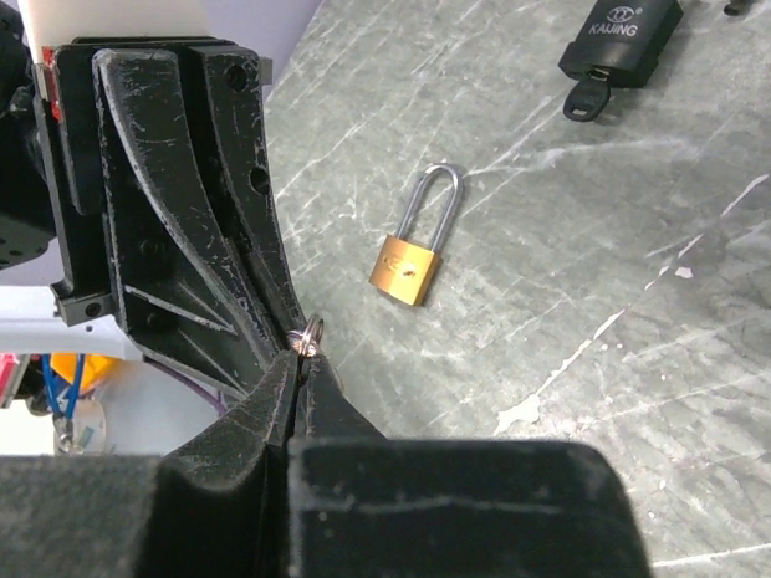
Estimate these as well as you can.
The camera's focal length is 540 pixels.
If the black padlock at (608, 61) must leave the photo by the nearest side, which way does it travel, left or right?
right
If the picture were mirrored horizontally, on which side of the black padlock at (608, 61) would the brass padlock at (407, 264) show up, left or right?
right
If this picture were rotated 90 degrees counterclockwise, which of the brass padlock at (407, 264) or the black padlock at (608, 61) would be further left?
the black padlock
